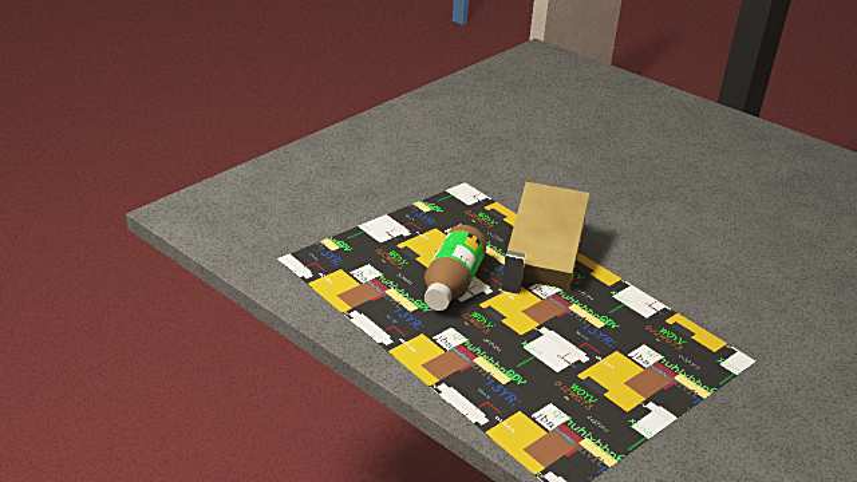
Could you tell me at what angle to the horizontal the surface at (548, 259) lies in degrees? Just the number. 20
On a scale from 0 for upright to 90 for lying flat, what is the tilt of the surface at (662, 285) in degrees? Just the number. 90
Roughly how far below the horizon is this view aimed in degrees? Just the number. 34
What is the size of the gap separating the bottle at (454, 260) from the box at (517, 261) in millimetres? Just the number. 33
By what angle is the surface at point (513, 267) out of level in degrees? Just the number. 90
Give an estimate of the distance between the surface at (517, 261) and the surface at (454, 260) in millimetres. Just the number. 78
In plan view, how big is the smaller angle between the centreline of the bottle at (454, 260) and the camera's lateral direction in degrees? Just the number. 72
